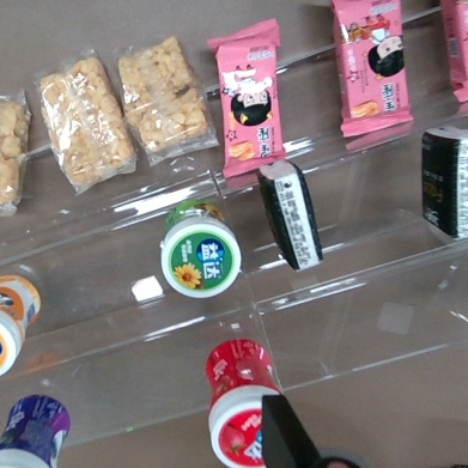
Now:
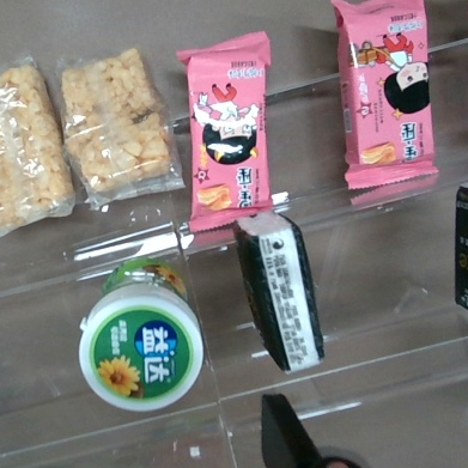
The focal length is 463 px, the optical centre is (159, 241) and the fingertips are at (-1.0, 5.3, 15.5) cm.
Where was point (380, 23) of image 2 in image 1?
[363, 8]
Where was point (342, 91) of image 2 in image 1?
[337, 60]
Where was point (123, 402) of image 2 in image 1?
[191, 292]
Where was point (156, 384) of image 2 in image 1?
[211, 280]
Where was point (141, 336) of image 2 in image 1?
[201, 249]
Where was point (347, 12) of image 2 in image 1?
[338, 0]
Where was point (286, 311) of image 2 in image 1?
[295, 229]
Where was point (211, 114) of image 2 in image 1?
[236, 89]
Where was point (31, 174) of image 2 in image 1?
[104, 142]
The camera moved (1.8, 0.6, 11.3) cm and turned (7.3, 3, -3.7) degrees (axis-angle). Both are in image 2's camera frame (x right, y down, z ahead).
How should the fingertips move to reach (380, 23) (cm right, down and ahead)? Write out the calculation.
Same point in image 1: (363, 8)
Lens distortion: small
Corrected for the turn = (363, 8) rotated by (-7.3, -3, 3.7) degrees = (337, 93)
Parallax in y = 93 - 23 = 70 px
Pixels from centre = 93 - 241 = -148 px
Depth = (focal length · move down - pixels from centre · move ahead) / parallax = (463 · 0.6 - (-148) · 11.3) / 70 = (277.8 - (-1672.4)) / 70 = 1950.2 / 70 = 27.9 cm
Right of the camera ≈ 13.4 cm
Down from the camera ≈ -13.3 cm
Offset = (right, down, depth) - fingertips = (13.4, -13.3, 27.9) - (-1.0, 5.3, 15.5) = (14.4, -18.6, 12.4) cm
Is that point where the fingertips would close? no
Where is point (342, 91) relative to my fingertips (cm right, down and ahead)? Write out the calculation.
Same point in image 1: (337, 60)
Lens distortion: small
Corrected for the turn = (337, 60) rotated by (-7.3, -3, 3.7) degrees = (312, 138)
Parallax in y = 138 - 91 = 47 px
Pixels from centre = 138 - 241 = -103 px
Depth = (focal length · move down - pixels from centre · move ahead) / parallax = (463 · 0.6 - (-103) · 11.3) / 47 = (277.8 - (-1163.9)) / 47 = 1441.7 / 47 = 30.7 cm
Right of the camera = (x - centre x) · depth / focal length = (342 - 159) · 30.7 / 463 = 12.1 cm
Down from the camera = (y - centre y) · depth / focal length = (91 - 241) · 30.7 / 463 = -9.9 cm
Offset = (right, down, depth) - fingertips = (12.1, -9.9, 30.7) - (-1.0, 5.3, 15.5) = (13.1, -15.2, 15.2) cm
Is that point where the fingertips would close? no
